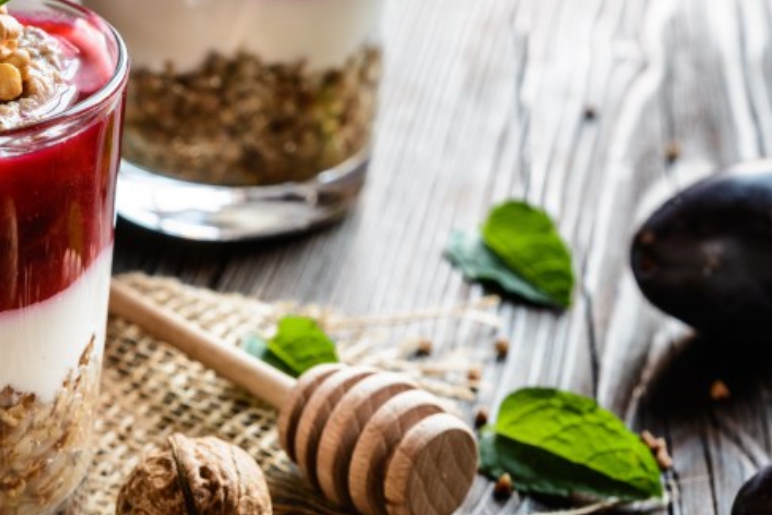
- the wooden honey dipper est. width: 0.027 m
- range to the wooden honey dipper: 0.507 m
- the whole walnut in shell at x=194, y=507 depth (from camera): 0.480 m
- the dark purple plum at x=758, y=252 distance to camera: 0.564 m
